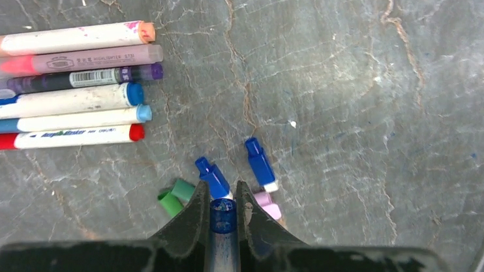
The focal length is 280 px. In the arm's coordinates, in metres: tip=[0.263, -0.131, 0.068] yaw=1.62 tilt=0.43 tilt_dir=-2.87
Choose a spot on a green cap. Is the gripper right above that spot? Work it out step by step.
Green cap: at (182, 189)
Going straight down, the gripper lands at: (233, 141)
Error right in the image ~ -0.038 m
Error up in the image ~ -0.037 m
Image right, in the arm's axes = (cos(yaw), sin(yaw)) = (cos(1.62), sin(1.62)) = (-0.049, 0.999)
Image up, in the arm's axes = (-sin(yaw), cos(yaw)) = (-0.999, -0.049)
Move = error right * image right + error up * image up = -0.038 * (-0.049, 0.999) + (-0.037) * (-0.999, -0.049) = (0.039, -0.036) m
Target = tip + move = (0.263, -0.131) + (0.039, -0.036) = (0.302, -0.167) m
Length of the move = sqrt(0.039**2 + (-0.036)**2) = 0.053 m
Lined up (within 0.02 m)? 0.053 >= 0.02, so no
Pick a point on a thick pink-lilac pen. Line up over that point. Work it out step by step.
Thick pink-lilac pen: at (31, 65)
Going straight down, the gripper lands at: (233, 141)
Error right in the image ~ -0.122 m
Error up in the image ~ 0.055 m
Image right, in the arm's axes = (cos(yaw), sin(yaw)) = (cos(1.62), sin(1.62)) = (-0.049, 0.999)
Image up, in the arm's axes = (-sin(yaw), cos(yaw)) = (-0.999, -0.049)
Move = error right * image right + error up * image up = -0.122 * (-0.049, 0.999) + 0.055 * (-0.999, -0.049) = (-0.049, -0.125) m
Target = tip + move = (0.263, -0.131) + (-0.049, -0.125) = (0.214, -0.256) m
Length of the move = sqrt((-0.049)**2 + (-0.125)**2) = 0.134 m
Lined up already (within 0.02 m)? 0.134 >= 0.02, so no
